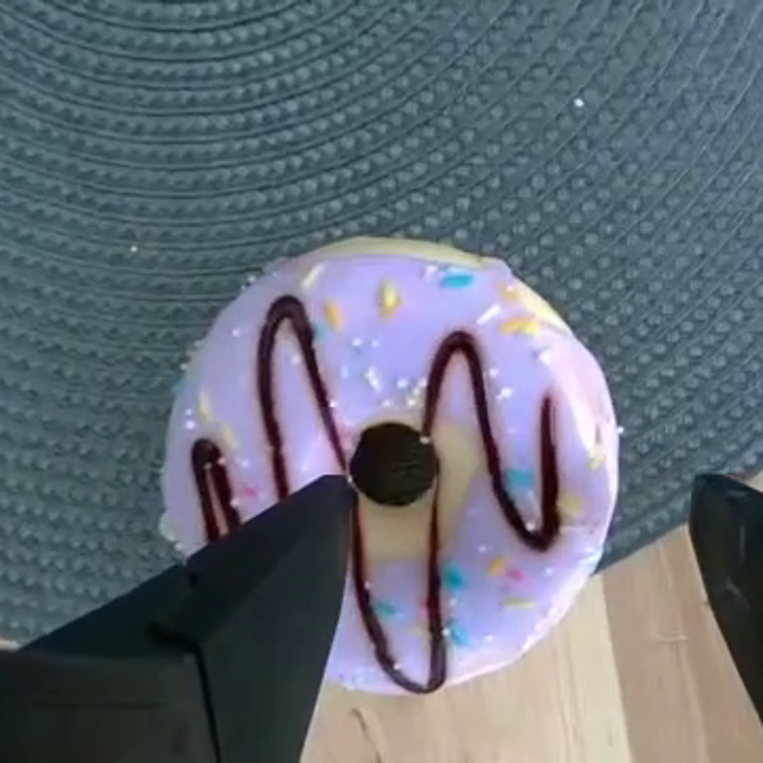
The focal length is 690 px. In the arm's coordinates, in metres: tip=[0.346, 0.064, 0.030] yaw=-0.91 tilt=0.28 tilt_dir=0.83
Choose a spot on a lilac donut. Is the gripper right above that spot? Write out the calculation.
Lilac donut: at (393, 460)
Where the gripper would land: (528, 483)
Offset right in the picture: about -0.025 m
Offset up in the picture: about 0.004 m
Picture right, in the arm's axes = (cos(yaw), sin(yaw)) = (cos(-0.91), sin(-0.91)) = (0.614, -0.790)
Picture up, in the arm's axes = (-sin(yaw), cos(yaw)) = (0.790, 0.614)
Move = offset right * picture right + offset up * picture up = -0.025 * (0.614, -0.790) + 0.004 * (0.790, 0.614) = (-0.012, 0.022) m
New position = tip + move = (0.346, 0.064) + (-0.012, 0.022) = (0.334, 0.086) m
Distance to move = sqrt((-0.012)^2 + 0.022^2) = 0.025 m
Lined up (within 0.02 m)? 0.025 >= 0.02, so no
